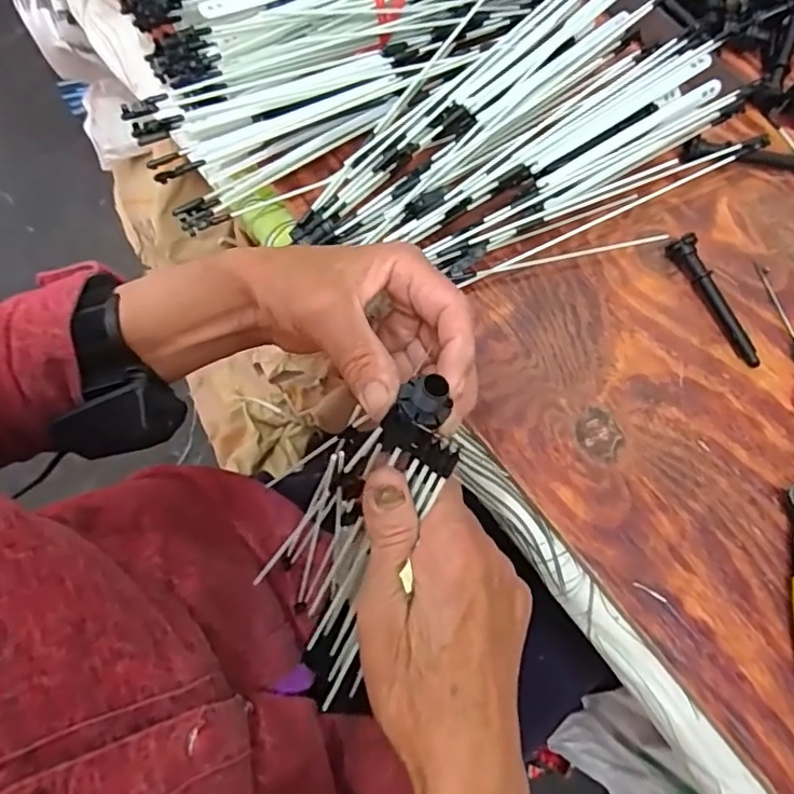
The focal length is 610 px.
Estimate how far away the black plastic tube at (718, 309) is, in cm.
39.3
